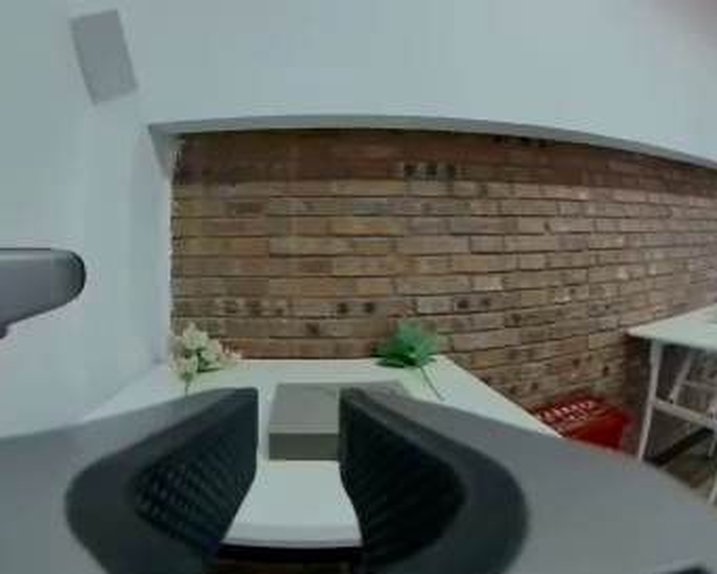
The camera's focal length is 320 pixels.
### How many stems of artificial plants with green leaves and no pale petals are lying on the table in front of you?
Just one.

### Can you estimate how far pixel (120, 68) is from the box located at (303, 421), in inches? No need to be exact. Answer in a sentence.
It comes to 35 inches.

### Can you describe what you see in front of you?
A white table stands near a brick wall, holding a grey rectangular block between some pale artificial flowers on the left and a green leafy stem on the right. To the right of the table are a red container and another white table. Dark ridged gripper fingers reach in from the bottom of the view.

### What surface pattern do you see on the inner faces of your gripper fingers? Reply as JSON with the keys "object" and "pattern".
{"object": "gripper fingers", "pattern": "ridged"}

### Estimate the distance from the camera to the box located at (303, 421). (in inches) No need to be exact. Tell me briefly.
Roughly 18 inches.

